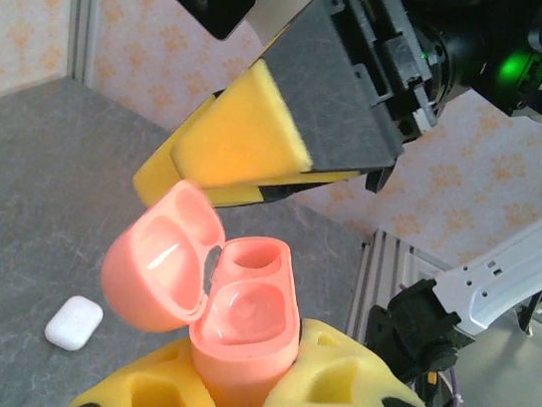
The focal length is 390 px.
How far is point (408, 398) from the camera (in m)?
0.06
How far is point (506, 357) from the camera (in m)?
0.64
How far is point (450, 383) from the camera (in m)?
0.55
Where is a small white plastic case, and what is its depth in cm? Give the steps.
Pixel: (73, 325)
Edges: (58, 345), (89, 300)
Apparent size = sqrt((89 - 58)**2 + (345 - 300)**2) = 55 px
Physical size ~ 5.6 cm
Depth = focal length * physical size / apparent size = 390 * 5.6 / 55 = 39.7 cm
